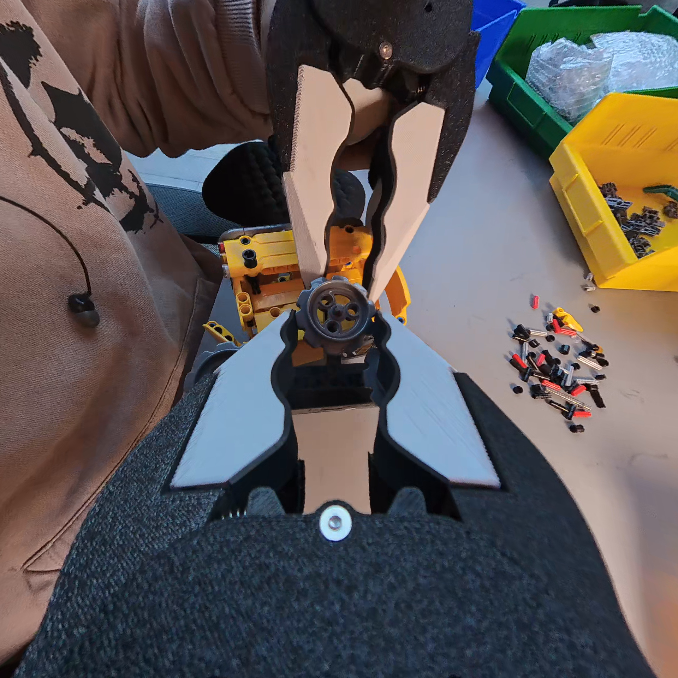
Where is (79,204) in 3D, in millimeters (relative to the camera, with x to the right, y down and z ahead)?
(-157, -81, 172)

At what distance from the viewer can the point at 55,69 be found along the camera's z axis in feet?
0.596

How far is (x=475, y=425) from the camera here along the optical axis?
75 millimetres

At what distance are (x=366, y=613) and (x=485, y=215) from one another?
0.429m

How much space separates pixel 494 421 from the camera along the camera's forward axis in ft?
0.250

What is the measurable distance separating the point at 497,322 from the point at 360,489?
22.0cm

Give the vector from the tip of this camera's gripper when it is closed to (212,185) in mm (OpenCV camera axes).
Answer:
(-142, -159, 167)

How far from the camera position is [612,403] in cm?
27.8

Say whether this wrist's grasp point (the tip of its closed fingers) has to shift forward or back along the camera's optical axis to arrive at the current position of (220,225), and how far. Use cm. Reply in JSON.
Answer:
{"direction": "forward", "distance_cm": 25.2}

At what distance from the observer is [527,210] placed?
382 millimetres

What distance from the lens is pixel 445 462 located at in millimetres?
66

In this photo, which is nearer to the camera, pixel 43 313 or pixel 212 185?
pixel 43 313

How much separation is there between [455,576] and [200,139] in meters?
0.358

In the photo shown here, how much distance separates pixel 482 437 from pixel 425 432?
0.046 feet

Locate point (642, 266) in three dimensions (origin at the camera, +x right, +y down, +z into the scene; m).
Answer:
(0.309, -0.074, 0.290)

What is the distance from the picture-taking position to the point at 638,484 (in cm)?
24.8

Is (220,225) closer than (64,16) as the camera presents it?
No

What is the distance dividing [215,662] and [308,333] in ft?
0.345

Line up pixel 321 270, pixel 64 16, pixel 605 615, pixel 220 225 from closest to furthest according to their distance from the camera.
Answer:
pixel 605 615 → pixel 321 270 → pixel 64 16 → pixel 220 225

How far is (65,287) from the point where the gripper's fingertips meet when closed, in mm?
157

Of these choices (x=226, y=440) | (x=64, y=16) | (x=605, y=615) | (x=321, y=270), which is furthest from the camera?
(x=64, y=16)

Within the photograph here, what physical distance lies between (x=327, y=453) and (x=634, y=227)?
1.454 ft

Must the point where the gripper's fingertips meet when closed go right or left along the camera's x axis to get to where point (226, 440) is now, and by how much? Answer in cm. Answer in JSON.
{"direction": "left", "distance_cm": 2.8}

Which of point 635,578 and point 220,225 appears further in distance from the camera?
point 220,225

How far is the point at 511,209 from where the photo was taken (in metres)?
0.380

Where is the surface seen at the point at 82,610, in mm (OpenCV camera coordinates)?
(-40, 43, 45)

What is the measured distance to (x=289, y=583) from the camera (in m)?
0.044
